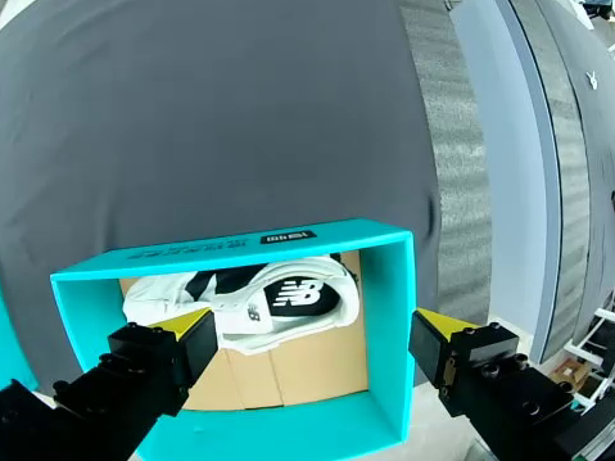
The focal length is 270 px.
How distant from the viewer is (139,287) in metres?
0.29

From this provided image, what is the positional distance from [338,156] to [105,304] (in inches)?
14.86

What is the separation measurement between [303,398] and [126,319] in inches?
11.84

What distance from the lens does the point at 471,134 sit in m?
0.38

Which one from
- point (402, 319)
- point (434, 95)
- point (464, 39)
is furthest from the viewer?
point (464, 39)

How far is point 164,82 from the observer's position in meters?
0.30

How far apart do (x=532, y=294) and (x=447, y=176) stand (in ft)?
1.84

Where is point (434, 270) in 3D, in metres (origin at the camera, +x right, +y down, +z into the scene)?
(0.200, 0.066, 0.394)

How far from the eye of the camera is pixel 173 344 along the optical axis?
2.95 inches

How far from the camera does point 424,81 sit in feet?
1.17

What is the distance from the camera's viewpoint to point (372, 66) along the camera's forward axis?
343 millimetres

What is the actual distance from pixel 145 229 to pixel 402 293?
0.33 m

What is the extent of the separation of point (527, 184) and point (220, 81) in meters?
0.77

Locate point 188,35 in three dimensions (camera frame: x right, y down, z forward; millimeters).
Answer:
(-182, -285, 297)

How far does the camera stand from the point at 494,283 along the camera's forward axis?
2.439ft

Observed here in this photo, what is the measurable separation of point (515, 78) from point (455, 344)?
804mm

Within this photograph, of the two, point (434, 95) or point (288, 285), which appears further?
point (434, 95)

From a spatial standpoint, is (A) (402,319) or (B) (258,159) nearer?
(A) (402,319)

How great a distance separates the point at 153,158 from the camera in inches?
12.40

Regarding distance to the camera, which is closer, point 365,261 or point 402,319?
point 402,319

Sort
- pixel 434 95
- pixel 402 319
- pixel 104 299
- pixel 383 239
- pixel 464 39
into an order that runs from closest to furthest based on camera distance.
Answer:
pixel 383 239 < pixel 402 319 < pixel 104 299 < pixel 434 95 < pixel 464 39

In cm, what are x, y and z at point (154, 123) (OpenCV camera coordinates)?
(-21.1, -14.2, 30.9)

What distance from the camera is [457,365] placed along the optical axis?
0.06 metres
